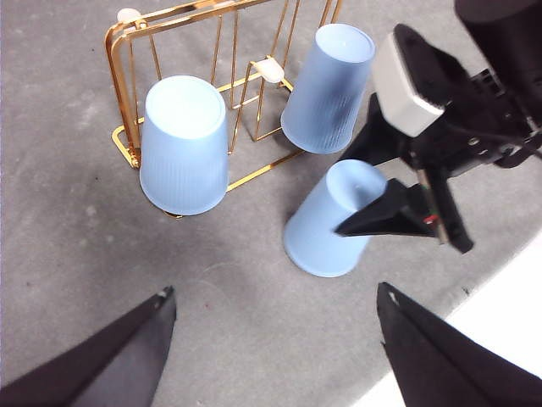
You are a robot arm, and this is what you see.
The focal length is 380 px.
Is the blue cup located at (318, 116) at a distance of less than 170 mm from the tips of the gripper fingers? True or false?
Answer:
false
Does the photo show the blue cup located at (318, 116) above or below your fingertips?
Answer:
above
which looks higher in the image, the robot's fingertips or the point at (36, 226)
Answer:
the point at (36, 226)
